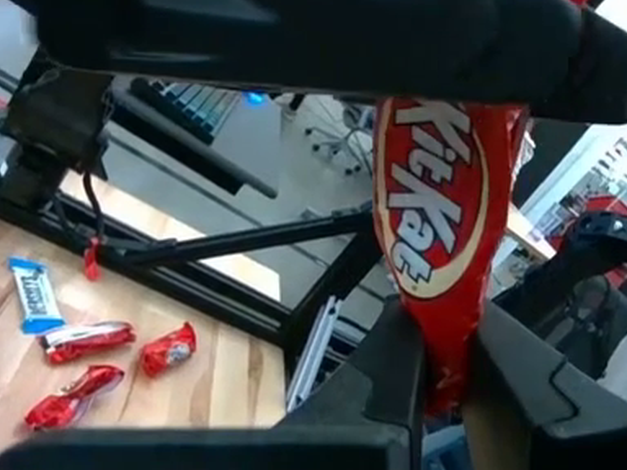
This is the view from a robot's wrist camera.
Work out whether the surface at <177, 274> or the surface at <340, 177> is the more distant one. surface at <340, 177>
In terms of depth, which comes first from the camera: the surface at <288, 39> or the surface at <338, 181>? surface at <288, 39>
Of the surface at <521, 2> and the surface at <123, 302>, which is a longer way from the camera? surface at <123, 302>
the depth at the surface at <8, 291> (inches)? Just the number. 21.4
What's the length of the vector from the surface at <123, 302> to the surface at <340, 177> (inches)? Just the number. 170.0
